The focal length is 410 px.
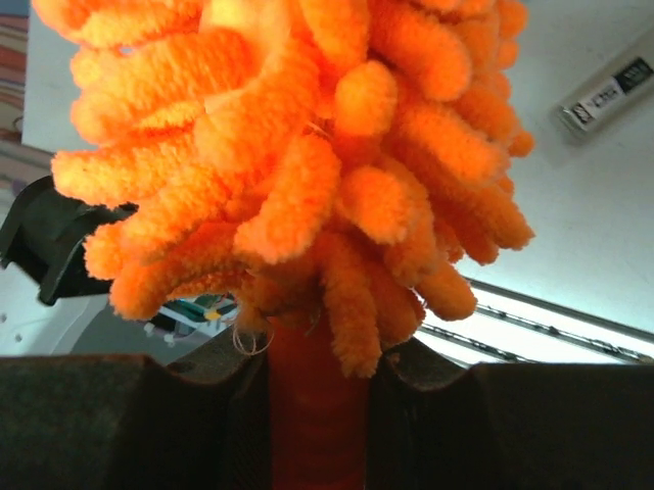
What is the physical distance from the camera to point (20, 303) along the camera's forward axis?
0.919ft

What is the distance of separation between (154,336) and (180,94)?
0.418 meters

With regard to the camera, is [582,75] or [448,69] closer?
[448,69]

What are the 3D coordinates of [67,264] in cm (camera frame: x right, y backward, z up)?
(-16.9, -26.4, -1.0)

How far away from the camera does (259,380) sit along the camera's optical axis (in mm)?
78

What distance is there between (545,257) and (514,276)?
24 mm

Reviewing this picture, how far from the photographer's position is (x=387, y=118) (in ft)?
0.214

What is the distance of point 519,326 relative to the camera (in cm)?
29.9

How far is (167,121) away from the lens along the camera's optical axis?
0.067m

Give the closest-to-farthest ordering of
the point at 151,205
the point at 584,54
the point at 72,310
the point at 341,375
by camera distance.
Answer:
the point at 151,205
the point at 341,375
the point at 584,54
the point at 72,310

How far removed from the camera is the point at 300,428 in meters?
0.091

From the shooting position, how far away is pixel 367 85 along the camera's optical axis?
0.062m

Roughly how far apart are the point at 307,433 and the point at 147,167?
0.065 meters

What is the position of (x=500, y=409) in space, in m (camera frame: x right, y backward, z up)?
(0.014, -0.033, -0.013)

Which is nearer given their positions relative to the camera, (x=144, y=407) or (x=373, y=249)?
(x=144, y=407)

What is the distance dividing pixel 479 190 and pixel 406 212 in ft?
0.066

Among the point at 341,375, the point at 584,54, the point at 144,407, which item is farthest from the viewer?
the point at 584,54

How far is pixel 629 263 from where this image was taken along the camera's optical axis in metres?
0.269

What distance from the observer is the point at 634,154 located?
26.1 cm

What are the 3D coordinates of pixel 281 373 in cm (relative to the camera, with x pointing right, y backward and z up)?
(-1.0, -8.8, -2.7)

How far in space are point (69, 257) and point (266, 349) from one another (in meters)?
0.232

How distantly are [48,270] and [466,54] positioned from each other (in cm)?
30.1

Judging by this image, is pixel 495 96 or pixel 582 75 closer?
pixel 495 96
